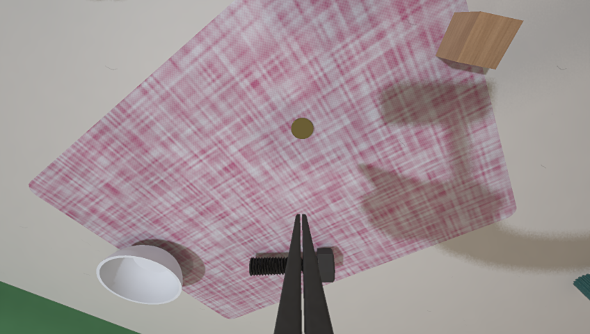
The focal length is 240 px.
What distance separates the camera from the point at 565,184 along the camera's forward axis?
0.228 meters

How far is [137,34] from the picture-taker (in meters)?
0.165

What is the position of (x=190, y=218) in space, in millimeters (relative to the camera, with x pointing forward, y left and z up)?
(255, 111, -55)

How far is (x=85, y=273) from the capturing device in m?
0.308

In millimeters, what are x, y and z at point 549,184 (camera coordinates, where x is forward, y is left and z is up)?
(227, -240, -16)

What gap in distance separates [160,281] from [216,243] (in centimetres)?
9.6

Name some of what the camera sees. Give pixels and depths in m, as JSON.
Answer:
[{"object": "cube", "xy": [478, 38], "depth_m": 0.141}, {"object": "bowl", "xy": [142, 275], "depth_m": 0.294}, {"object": "bolt", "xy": [280, 264], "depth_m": 0.264}, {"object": "coin", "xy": [302, 128], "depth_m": 0.198}]

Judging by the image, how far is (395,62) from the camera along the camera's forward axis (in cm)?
17.3

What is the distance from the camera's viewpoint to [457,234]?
0.865ft

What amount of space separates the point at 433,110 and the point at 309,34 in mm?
113

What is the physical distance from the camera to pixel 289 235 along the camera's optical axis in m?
0.267

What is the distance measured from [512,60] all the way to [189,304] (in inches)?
17.41

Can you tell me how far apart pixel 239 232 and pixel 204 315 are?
19.1cm

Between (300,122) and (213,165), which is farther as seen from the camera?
(213,165)

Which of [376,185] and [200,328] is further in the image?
[200,328]

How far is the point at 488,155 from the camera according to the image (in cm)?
21.2

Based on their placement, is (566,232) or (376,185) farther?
(566,232)

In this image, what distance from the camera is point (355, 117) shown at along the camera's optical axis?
0.195m
